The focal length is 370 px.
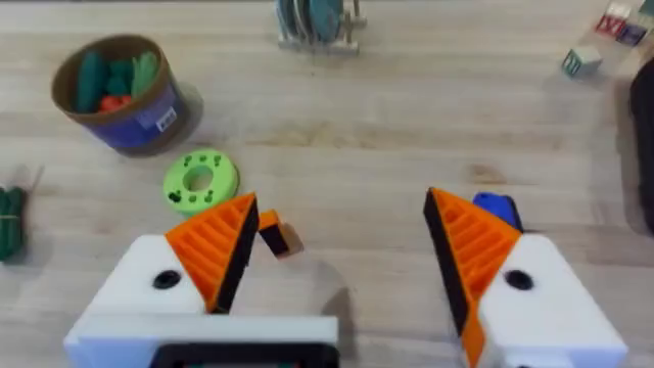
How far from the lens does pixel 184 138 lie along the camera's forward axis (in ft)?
1.695

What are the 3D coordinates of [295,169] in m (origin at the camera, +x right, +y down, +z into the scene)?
(-0.046, -0.012, 0.479)

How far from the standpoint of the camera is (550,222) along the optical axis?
1.373ft

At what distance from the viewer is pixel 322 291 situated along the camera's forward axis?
39.9 centimetres

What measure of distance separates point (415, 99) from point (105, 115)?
386 millimetres

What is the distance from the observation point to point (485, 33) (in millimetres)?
578

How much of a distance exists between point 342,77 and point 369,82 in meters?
0.041

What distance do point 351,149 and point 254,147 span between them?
129 mm

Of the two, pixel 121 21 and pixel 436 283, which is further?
pixel 121 21

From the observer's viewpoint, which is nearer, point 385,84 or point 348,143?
point 348,143

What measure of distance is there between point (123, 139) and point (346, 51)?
33.4cm

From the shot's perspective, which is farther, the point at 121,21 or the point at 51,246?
the point at 121,21

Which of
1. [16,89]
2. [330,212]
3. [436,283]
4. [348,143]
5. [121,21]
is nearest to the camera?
[436,283]

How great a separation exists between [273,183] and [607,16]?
53.5 cm

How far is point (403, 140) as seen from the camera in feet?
1.602

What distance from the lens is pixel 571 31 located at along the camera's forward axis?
0.567 metres

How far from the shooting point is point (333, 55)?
57.7 cm

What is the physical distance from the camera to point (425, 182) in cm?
45.4

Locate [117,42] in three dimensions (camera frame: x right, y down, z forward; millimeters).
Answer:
(-283, -180, 493)

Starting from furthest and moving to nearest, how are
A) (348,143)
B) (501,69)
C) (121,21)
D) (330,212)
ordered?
(121,21)
(501,69)
(348,143)
(330,212)

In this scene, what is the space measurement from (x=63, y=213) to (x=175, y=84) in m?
0.215

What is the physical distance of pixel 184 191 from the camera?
451 mm

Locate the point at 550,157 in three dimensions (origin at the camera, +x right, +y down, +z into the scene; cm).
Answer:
(26.9, -2.6, 45.9)
